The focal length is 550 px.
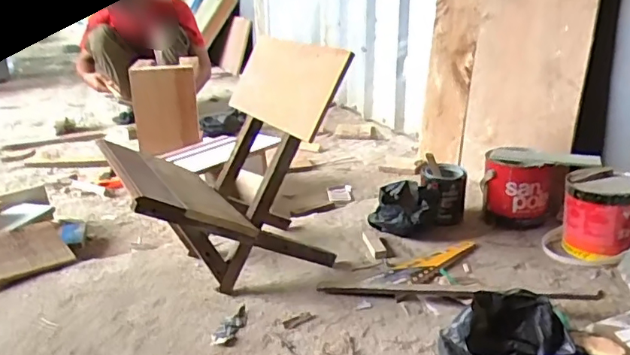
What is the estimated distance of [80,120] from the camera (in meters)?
2.387

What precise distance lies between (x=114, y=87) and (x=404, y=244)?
4.800 ft

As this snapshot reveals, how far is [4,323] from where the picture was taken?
977 mm

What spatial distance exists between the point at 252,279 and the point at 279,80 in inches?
15.37

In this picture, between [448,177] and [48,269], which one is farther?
[448,177]

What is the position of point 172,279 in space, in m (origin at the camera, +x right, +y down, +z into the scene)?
(-0.284, 0.203, 1.102)

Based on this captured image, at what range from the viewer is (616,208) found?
3.579 ft

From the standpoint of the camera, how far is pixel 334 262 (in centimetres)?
116.2

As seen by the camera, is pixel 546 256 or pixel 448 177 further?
pixel 448 177

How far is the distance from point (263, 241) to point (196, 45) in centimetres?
130.0

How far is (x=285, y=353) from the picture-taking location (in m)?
0.889

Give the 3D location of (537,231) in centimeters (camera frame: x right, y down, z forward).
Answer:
(51.9, 12.5, 128.8)

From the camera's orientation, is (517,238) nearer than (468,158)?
Yes

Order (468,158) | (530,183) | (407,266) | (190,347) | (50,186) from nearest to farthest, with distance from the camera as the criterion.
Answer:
(190,347) < (407,266) < (530,183) < (468,158) < (50,186)

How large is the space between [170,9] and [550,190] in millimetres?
1242

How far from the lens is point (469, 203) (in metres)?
1.523

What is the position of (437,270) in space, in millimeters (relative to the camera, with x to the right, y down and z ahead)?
(243, 185, 1099)

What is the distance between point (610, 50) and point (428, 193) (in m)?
0.618

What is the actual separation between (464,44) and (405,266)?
35.03 inches

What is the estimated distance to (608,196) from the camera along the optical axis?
1.081 m

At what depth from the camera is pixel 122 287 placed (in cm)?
107.6

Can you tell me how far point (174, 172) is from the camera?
3.526 ft

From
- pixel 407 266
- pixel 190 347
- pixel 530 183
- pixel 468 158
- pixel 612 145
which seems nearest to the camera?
pixel 190 347
